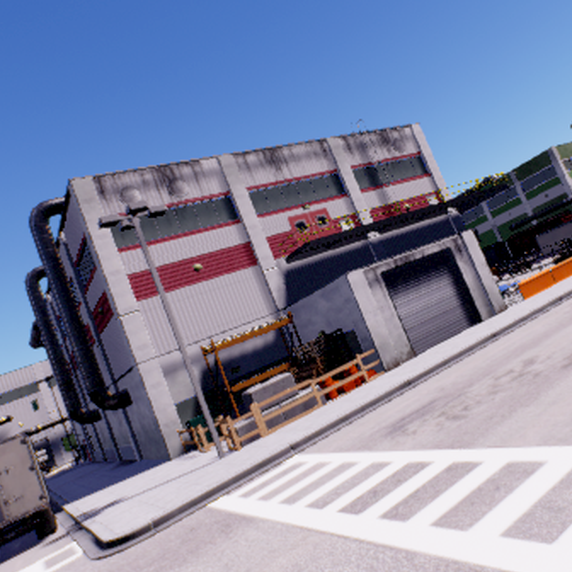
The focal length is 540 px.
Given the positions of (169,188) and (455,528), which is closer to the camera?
(455,528)

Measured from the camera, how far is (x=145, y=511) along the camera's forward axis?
57.8 feet

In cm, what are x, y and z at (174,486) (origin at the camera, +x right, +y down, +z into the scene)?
(-354, 667, 1994)

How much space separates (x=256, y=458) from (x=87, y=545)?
16.9 ft

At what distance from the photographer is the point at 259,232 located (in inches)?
1302

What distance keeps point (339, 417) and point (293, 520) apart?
7.63 m

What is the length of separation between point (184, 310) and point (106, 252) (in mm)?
4845

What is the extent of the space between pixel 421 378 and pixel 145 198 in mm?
18707

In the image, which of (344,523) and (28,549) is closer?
(344,523)

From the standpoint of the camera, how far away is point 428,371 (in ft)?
66.4

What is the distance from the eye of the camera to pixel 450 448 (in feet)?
34.9

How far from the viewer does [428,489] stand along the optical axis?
9106 mm

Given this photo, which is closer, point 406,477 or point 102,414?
point 406,477

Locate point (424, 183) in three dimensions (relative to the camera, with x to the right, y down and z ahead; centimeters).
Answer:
(1061, -783, 3967)

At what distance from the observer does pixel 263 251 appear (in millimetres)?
32831

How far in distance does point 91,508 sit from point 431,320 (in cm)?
1666

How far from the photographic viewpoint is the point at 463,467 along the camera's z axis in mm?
9296

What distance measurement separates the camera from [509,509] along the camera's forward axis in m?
6.99

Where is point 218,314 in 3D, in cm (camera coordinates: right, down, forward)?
(-341, 144, 3111)

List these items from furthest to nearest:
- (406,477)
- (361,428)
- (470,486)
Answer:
(361,428) → (406,477) → (470,486)

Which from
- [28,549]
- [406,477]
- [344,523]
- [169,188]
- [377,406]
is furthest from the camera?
[169,188]

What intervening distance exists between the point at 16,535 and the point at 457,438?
19.2 meters

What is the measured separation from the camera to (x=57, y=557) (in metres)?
18.4
